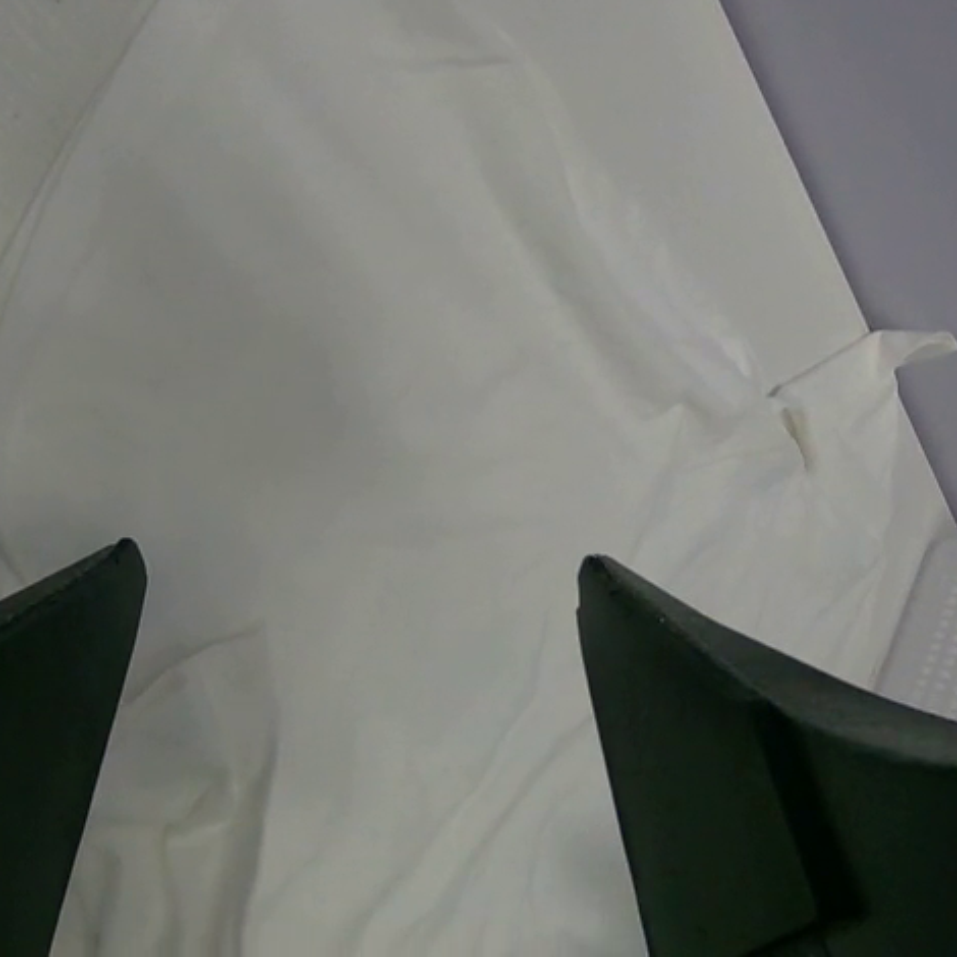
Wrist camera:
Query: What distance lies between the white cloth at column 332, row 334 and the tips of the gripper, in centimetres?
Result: 18.3 cm.
